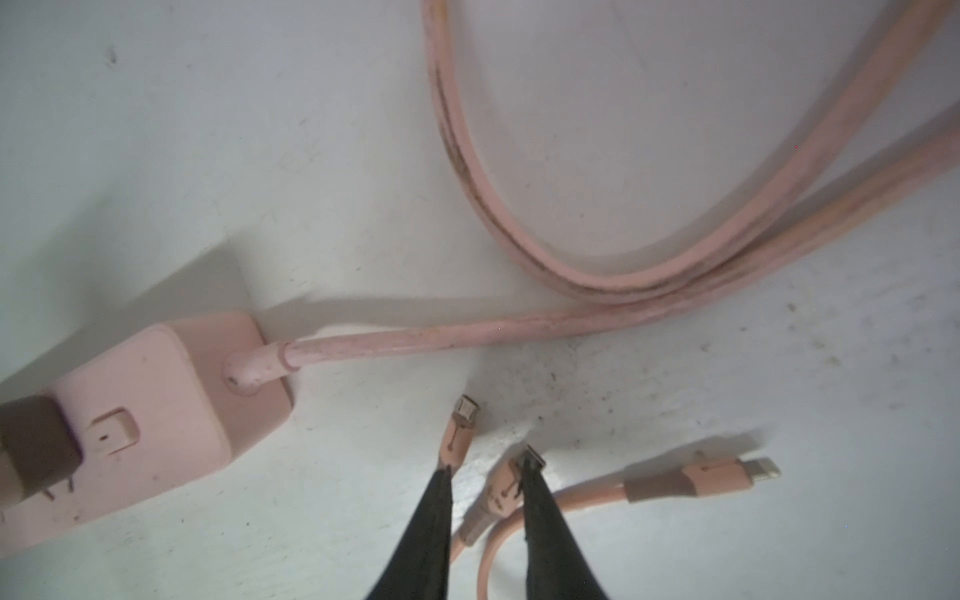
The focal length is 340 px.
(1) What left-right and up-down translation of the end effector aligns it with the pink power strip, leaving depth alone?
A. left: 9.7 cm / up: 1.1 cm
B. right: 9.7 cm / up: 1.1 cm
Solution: A.
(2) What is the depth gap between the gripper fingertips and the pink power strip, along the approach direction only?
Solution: 1.1 cm
